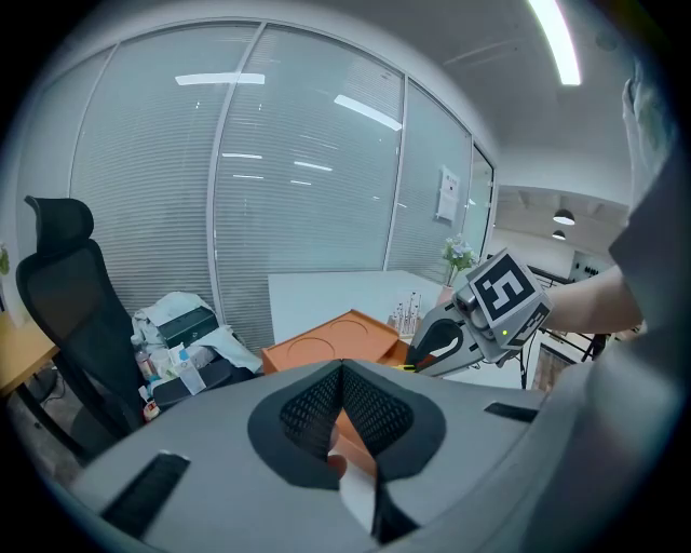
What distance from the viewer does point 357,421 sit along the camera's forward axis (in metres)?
0.072

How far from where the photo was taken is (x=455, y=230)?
1.566m

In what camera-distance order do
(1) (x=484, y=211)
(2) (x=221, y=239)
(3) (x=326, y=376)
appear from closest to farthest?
(3) (x=326, y=376)
(2) (x=221, y=239)
(1) (x=484, y=211)

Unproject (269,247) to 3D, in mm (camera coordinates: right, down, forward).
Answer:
(-415, -152, 826)

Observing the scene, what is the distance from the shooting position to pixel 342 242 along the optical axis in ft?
3.326

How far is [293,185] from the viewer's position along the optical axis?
0.780 metres

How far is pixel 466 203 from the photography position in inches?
61.14

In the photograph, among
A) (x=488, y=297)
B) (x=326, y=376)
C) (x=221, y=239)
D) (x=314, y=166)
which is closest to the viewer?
(x=326, y=376)

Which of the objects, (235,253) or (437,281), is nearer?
(235,253)

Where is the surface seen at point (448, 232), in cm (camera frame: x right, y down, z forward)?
(106.6, -45.1, 150.9)

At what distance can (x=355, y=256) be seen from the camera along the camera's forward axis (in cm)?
108.7

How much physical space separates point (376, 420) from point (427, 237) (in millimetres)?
1546

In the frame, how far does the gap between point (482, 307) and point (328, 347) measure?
24.8 cm

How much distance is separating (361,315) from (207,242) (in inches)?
32.12

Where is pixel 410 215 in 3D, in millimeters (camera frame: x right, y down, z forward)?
(513, -481, 1203)

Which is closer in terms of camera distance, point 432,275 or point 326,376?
point 326,376

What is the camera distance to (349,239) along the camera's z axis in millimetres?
1028

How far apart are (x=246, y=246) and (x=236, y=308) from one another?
365mm

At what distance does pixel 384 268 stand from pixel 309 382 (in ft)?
3.956

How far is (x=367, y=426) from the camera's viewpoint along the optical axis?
6.4cm

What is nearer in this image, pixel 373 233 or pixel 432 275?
pixel 373 233

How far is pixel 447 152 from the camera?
1.202 m

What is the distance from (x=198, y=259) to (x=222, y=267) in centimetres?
13.9
